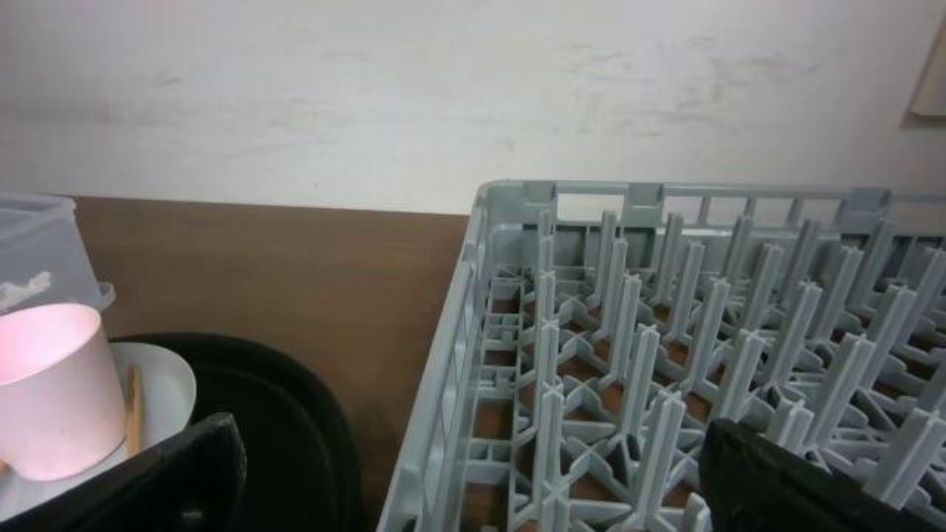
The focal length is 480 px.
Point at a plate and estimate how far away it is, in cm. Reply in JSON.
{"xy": [169, 384], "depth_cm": 34.5}
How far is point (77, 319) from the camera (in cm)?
28.7
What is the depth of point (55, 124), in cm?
70.0
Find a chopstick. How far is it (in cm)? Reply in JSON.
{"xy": [136, 414], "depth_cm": 31.1}
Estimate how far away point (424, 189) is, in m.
0.642
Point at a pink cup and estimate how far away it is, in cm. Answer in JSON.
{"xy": [61, 389], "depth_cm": 25.2}
